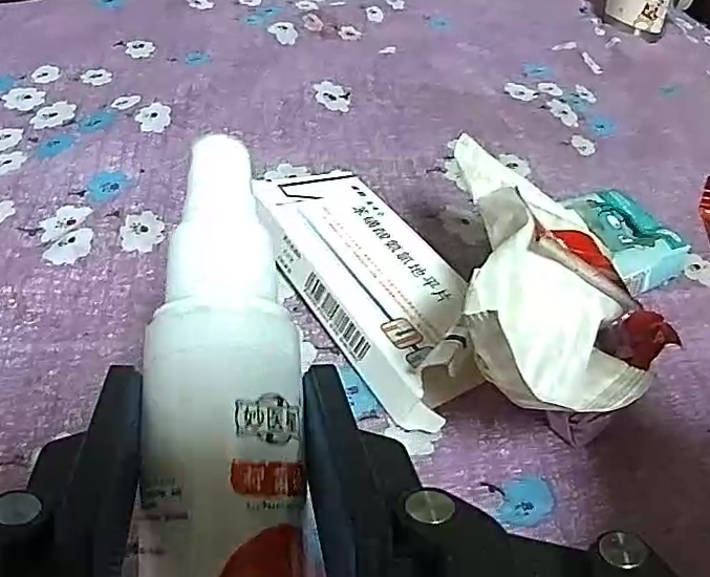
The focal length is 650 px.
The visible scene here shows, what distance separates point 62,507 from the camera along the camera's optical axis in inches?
3.05

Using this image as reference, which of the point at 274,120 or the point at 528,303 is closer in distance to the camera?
the point at 528,303

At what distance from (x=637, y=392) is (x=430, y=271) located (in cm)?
9.3

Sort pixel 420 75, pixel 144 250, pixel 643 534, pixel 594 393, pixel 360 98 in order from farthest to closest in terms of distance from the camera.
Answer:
pixel 420 75 → pixel 360 98 → pixel 144 250 → pixel 643 534 → pixel 594 393

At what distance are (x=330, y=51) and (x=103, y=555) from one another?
14.74 inches

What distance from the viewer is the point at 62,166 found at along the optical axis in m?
0.260

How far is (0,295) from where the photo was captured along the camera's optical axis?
0.200 metres

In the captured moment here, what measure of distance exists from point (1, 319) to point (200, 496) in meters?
0.135

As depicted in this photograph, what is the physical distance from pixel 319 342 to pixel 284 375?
0.352ft

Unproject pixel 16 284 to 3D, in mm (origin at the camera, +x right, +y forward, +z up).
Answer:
(-118, 205, -1)

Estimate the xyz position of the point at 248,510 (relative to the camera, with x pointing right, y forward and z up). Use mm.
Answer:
(-16, 99, -36)

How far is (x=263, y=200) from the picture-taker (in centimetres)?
24.2

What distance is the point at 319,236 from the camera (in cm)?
23.6

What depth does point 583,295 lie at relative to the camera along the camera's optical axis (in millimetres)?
170

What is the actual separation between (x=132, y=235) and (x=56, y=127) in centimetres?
9.7

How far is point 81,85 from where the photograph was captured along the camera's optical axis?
0.319 m

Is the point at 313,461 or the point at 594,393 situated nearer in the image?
the point at 313,461

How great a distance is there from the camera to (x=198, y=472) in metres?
0.099

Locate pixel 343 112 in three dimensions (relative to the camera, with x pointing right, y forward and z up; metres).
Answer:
(-0.005, 0.342, 0.095)

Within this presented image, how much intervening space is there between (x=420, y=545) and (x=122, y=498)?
43 mm

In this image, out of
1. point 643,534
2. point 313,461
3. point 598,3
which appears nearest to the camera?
point 313,461

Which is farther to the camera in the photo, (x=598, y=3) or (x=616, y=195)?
(x=598, y=3)

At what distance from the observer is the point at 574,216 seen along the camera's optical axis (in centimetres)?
24.7
